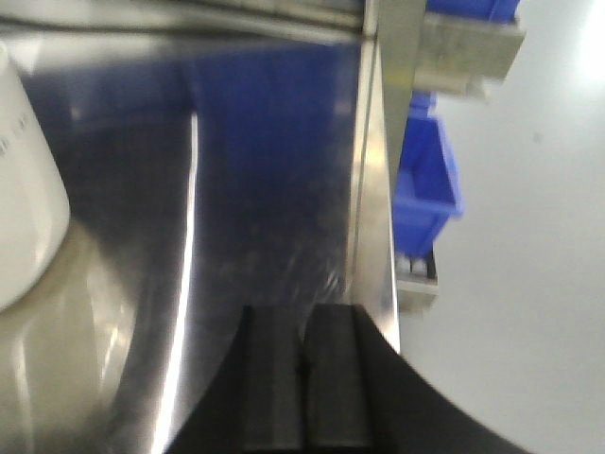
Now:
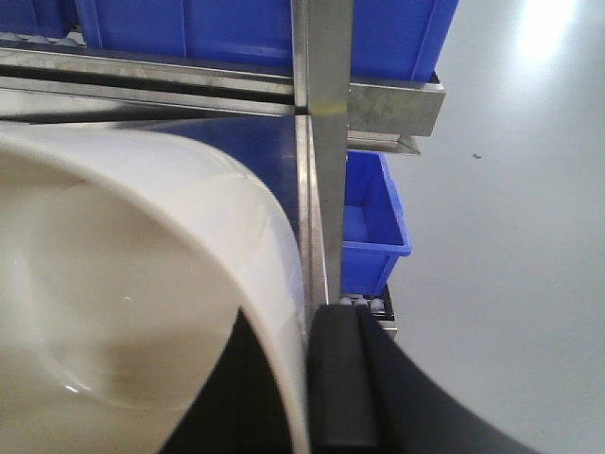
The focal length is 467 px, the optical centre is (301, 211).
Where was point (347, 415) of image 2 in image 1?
on the gripper
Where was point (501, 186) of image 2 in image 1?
[562, 170]
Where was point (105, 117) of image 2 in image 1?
[171, 35]
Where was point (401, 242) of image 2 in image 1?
[451, 208]
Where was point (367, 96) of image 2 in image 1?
[440, 33]
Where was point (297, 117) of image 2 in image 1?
[364, 44]
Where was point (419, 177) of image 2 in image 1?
[474, 152]
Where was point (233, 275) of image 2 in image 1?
moved
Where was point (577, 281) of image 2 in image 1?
out of view
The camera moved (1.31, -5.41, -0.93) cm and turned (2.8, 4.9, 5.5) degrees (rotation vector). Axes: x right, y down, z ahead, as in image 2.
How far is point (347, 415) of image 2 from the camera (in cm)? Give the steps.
In image 1: it moves with the camera, so can't triangulate
Depth by eye ≈ 7.8 cm
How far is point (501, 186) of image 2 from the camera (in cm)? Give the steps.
In image 1: (562, 170)
Lens distortion: small
With the camera's turn undone = (562, 170) rotated by (-2.8, -4.9, -5.5) degrees = (507, 172)
Shift in y = 172 − 186 = -14 px
Pixels from centre = 172 − 211 = -39 px
Depth = (focal length × move down − pixels from centre × move ahead) / shift = (467 × (-5.41) − (-39) × (-0.93)) / (-14) = (-2526.47 − 36.27) / (-14) = -2562.74 / (-14) = 183.1 cm
